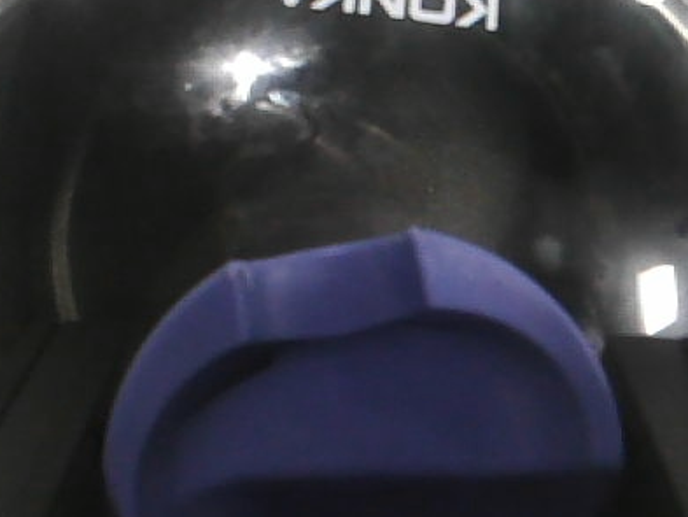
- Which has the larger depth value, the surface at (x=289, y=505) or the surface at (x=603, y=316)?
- The surface at (x=603, y=316).
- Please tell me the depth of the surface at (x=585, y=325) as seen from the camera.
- 5.9 inches.
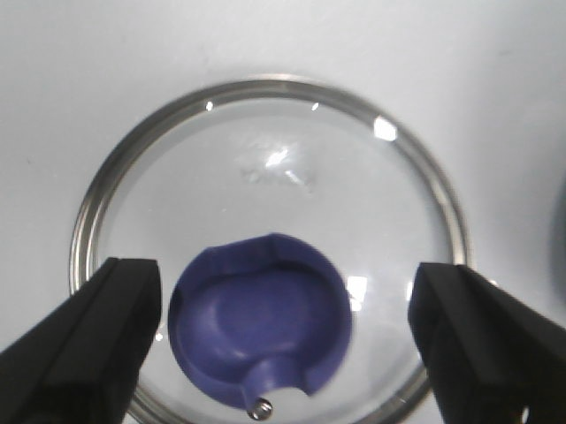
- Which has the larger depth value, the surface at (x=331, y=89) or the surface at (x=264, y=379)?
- The surface at (x=331, y=89).
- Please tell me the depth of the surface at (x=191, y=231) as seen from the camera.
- 7.8 inches.
